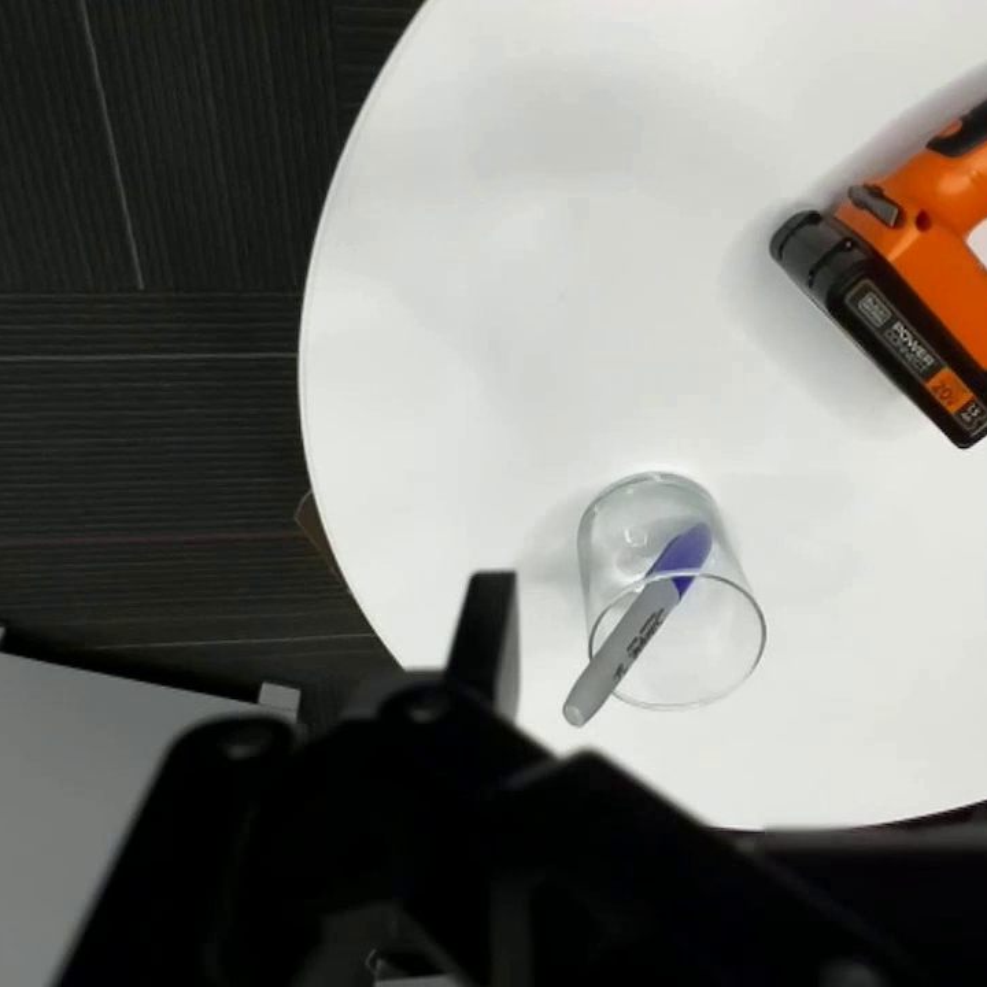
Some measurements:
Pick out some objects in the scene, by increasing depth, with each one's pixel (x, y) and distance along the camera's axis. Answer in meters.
1. clear glass cup: [660, 568]; 0.473 m
2. blue marker pen: [688, 550]; 0.480 m

